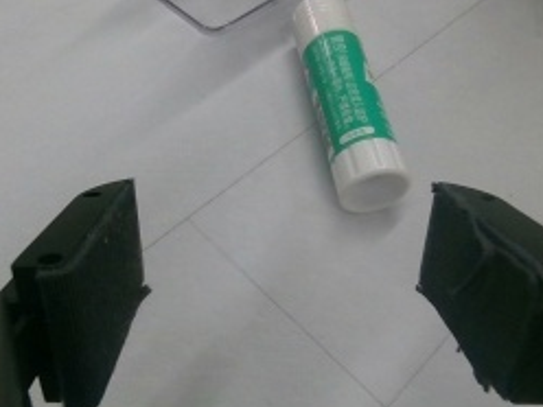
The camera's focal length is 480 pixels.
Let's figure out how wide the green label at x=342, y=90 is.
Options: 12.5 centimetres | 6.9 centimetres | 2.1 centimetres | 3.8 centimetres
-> 2.1 centimetres
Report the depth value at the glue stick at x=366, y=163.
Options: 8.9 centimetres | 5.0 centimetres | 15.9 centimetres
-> 15.9 centimetres
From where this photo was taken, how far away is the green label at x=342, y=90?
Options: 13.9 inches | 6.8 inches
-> 6.8 inches
